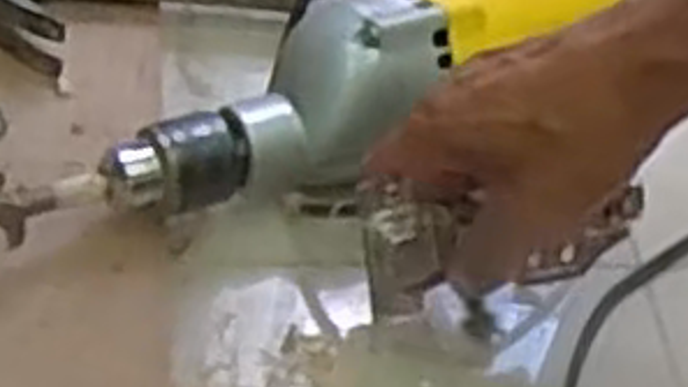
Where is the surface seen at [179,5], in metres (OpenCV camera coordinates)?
(-0.083, -0.095, 0.780)

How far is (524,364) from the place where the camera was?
0.656m

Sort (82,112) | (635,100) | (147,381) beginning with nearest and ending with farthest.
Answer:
(635,100) → (147,381) → (82,112)

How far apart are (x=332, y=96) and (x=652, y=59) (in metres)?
0.193

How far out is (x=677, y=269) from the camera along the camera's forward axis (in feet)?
2.324

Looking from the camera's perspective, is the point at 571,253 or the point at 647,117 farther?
the point at 571,253

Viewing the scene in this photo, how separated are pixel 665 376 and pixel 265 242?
18.1cm

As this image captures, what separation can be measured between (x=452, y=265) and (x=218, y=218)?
121mm

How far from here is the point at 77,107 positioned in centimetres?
71.7

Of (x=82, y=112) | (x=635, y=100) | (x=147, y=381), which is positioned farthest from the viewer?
(x=82, y=112)

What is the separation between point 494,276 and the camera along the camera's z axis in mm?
620

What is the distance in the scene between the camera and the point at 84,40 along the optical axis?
0.745 meters

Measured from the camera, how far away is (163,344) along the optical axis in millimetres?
638

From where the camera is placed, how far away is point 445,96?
1.906ft

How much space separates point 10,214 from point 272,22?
0.207 meters

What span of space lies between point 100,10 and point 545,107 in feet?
0.991

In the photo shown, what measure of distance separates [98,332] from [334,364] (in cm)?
10.0

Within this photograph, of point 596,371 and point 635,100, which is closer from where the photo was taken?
point 635,100

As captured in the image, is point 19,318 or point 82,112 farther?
point 82,112

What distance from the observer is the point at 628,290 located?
0.699 m

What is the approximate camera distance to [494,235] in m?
0.622

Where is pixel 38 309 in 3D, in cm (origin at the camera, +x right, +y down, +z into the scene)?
(-12.7, 4.8, 63.5)

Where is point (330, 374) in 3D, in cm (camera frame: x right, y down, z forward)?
(-0.6, 7.5, 64.4)
